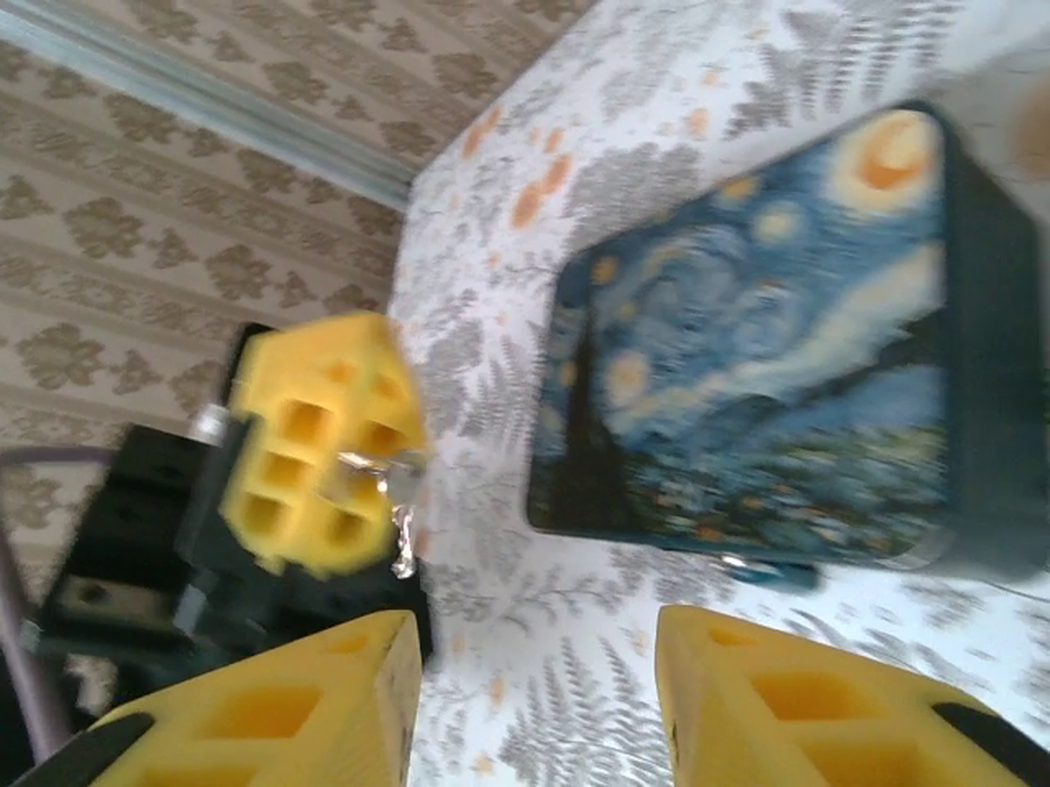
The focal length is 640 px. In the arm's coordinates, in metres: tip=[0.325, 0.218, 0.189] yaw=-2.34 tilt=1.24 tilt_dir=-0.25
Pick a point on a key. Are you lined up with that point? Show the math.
Key: pixel (399, 494)
Where the gripper would land if lowered vertically: (1041, 686)
Offset right in the picture ≈ -0.064 m
Offset up in the picture ≈ 0.044 m
Picture right, in the arm's axes = (cos(yaw), sin(yaw)) = (cos(-2.34), sin(-2.34)) = (-0.696, -0.718)
Picture up, in the arm's axes = (-sin(yaw), cos(yaw)) = (0.718, -0.696)
Move = offset right * picture right + offset up * picture up = -0.064 * (-0.696, -0.718) + 0.044 * (0.718, -0.696) = (0.076, 0.015) m
Target = tip + move = (0.325, 0.218) + (0.076, 0.015) = (0.401, 0.233) m
Length of the move = sqrt(0.076^2 + 0.015^2) = 0.077 m
Lined up (within 0.02 m)? 0.077 >= 0.02, so no
